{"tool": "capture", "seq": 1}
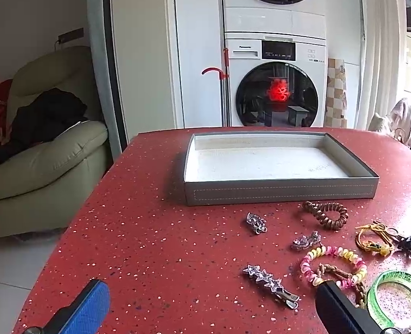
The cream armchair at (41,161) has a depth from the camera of 87 cm.
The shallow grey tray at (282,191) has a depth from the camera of 31 cm.
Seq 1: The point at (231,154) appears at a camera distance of 47 cm.
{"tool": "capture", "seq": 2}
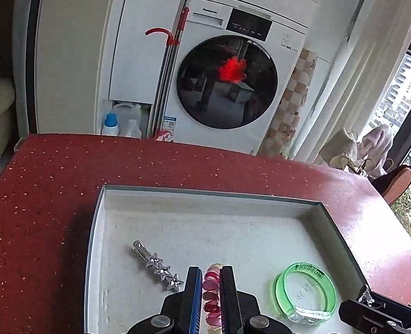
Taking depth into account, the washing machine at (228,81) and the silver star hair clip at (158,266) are 108 cm apart.
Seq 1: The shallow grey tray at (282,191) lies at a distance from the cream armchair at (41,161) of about 97 cm.
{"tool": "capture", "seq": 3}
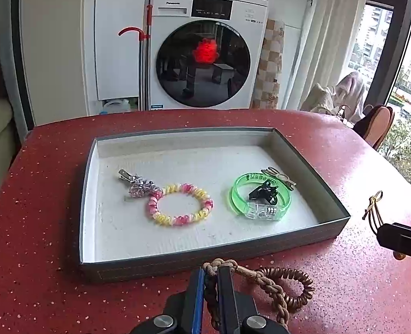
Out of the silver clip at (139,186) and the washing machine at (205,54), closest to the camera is the silver clip.
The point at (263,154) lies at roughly 39 cm from the camera.
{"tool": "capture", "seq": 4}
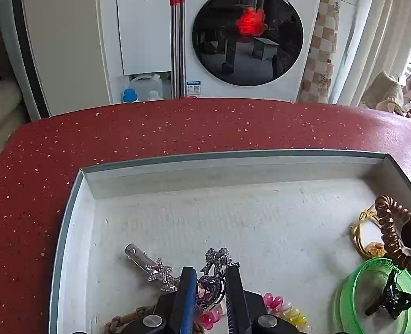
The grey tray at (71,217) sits 14 cm from the camera.
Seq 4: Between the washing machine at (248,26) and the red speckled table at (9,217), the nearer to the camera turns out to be the red speckled table.
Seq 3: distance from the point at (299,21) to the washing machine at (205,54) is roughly 71 cm
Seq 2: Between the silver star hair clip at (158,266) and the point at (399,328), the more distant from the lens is the silver star hair clip at (158,266).
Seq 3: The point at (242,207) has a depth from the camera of 28 cm.
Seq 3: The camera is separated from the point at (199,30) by 110 cm.
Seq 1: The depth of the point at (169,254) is 25 cm.
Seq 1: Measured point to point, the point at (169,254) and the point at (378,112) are 137 cm apart.
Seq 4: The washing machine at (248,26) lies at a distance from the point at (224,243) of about 103 cm.
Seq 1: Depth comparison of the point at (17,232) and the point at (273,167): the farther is the point at (17,232).
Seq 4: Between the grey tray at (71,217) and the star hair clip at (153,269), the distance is 6 cm.
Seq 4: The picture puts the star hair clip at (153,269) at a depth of 14 cm.
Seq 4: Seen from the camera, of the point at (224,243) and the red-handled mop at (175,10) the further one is the red-handled mop at (175,10).
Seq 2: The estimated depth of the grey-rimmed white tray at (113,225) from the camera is 24 cm.
